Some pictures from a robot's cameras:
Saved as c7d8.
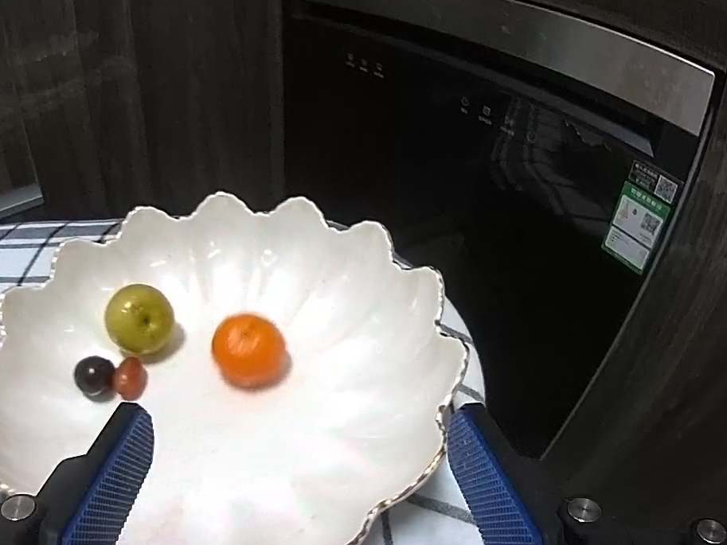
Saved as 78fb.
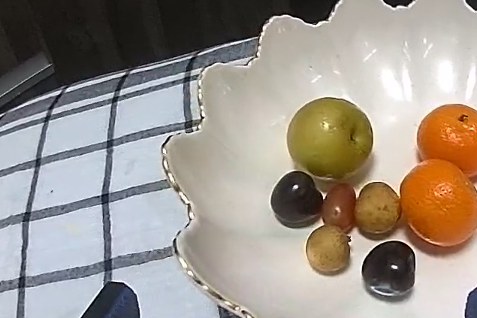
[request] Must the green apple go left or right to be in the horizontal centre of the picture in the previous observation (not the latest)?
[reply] right
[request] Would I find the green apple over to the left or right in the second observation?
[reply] right
